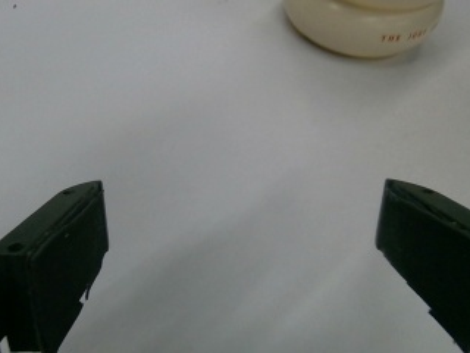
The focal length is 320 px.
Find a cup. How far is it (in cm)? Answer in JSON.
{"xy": [367, 25], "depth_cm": 18.6}
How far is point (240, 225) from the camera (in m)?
0.144
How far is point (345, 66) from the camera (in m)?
0.204
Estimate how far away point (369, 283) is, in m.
0.132
